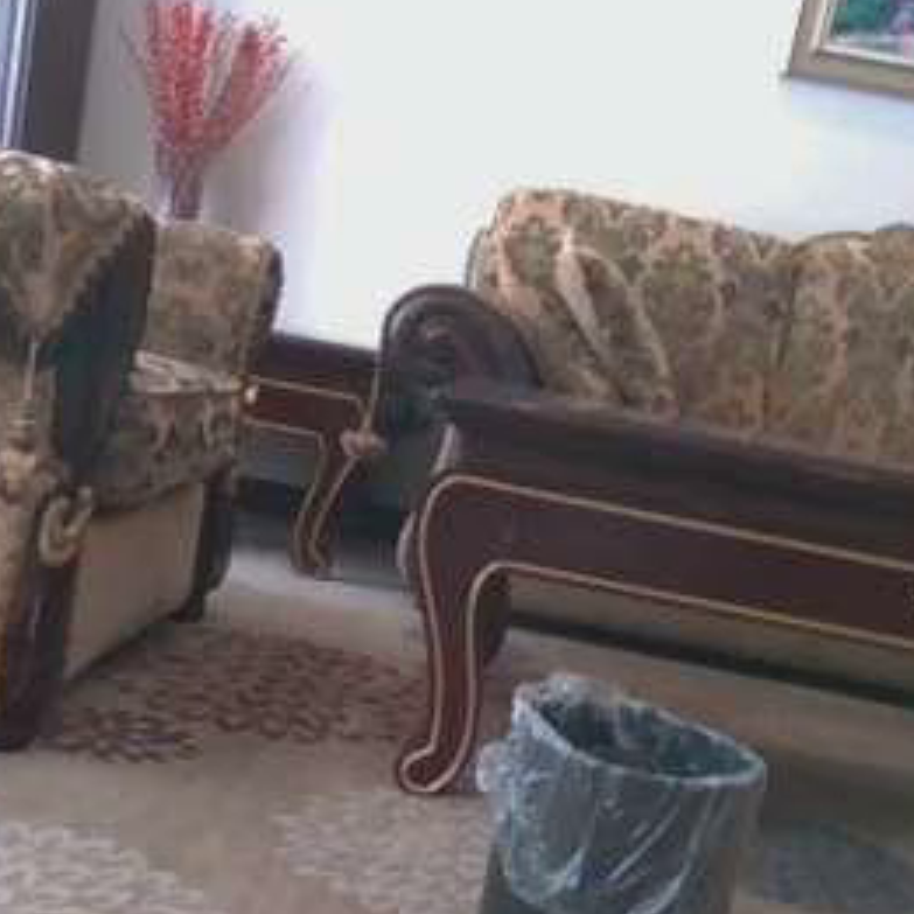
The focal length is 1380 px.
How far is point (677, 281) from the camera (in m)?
3.30
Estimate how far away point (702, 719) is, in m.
2.40
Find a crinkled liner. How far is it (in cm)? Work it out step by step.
Pixel: (621, 800)
Edges: (479, 769), (741, 856)
Size in the image = √((741 - 479)² + (856 - 769)²) = 276 px
Real size ≈ 23.9 cm
Distance from the camera = focal length · real size / size in the image = 1380 · 23.9 / 276 = 119.5 cm
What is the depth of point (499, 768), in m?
1.21
